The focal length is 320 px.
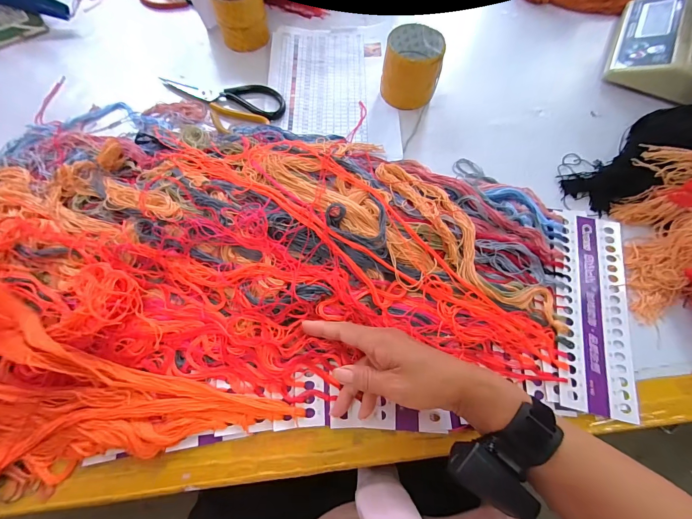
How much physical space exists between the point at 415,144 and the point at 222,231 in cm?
30.4

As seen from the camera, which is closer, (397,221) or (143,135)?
(397,221)

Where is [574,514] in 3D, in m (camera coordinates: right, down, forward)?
(0.183, 0.205, 0.261)

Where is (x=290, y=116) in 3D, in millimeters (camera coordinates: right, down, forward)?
(-87, -224, 510)

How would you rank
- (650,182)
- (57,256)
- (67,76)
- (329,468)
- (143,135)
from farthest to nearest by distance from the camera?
(67,76), (143,135), (650,182), (57,256), (329,468)

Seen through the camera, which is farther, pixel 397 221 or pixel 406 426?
pixel 397 221

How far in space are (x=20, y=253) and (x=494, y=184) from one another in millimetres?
588

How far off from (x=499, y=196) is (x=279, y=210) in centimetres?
29.2

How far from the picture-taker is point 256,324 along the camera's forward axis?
36.3 cm

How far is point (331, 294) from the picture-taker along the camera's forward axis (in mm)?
364

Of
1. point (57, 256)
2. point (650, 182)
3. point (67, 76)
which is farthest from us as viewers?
point (67, 76)

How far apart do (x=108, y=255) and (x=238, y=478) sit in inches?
10.93

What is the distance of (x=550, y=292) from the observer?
0.383 m

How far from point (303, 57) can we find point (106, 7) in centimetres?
41.2

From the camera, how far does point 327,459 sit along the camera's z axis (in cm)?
32.7

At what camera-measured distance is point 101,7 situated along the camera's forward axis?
2.041 feet

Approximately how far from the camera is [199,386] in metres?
0.334

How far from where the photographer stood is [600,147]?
48.5 centimetres

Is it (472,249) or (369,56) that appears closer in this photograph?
(472,249)

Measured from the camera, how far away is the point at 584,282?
398 millimetres

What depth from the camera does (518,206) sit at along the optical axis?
43.3cm

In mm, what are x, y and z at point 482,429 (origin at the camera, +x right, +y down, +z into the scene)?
(122, 152, 289)

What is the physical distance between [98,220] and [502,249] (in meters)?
0.488
